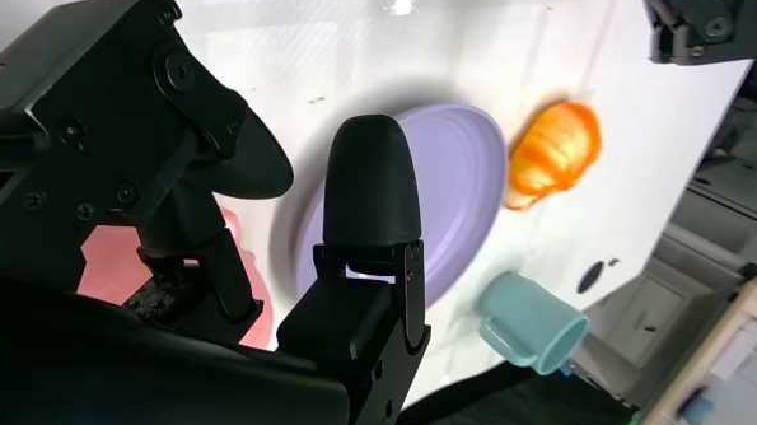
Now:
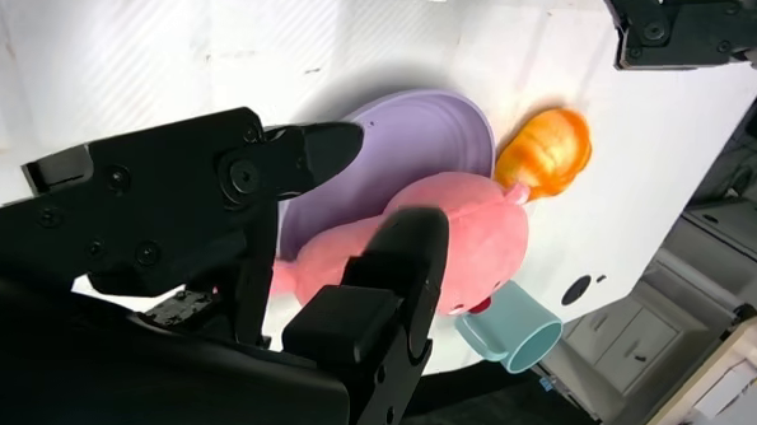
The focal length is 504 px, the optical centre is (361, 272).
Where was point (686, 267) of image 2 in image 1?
[685, 233]
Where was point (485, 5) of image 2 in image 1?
[485, 9]
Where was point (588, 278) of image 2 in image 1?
[600, 263]
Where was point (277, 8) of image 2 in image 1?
[276, 40]
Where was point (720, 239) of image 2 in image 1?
[715, 201]
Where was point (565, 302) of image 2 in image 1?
[580, 290]
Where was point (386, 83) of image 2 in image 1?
[391, 102]
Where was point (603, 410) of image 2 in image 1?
[620, 385]
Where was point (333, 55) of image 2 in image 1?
[336, 80]
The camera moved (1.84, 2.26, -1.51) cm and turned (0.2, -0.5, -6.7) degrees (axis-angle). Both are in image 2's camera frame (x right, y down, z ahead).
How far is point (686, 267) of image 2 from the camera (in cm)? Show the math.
In image 1: (685, 233)
Lens distortion: small
Without the rotation = (685, 233) rotated by (-0.2, 0.5, 6.7) degrees = (693, 273)
Disparity in x = 693 - 686 = 7 px, too small to triangulate
Depth by eye ≈ 202.0 cm
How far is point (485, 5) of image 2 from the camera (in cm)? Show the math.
In image 1: (485, 9)
Lens distortion: small
Without the rotation = (485, 9) rotated by (-0.2, 0.5, 6.7) degrees = (519, 27)
Disparity in x = 519 - 485 = 34 px
Pixels from centre = 519 - 361 = 158 px
Depth = (focal length × move right - pixels from centre × move ahead) / disparity = (504 × 1.84 - 158 × (-1.51)) / 34 = (927.36 - (-238.58)) / 34 = 1165.94 / 34 = 34.3 cm
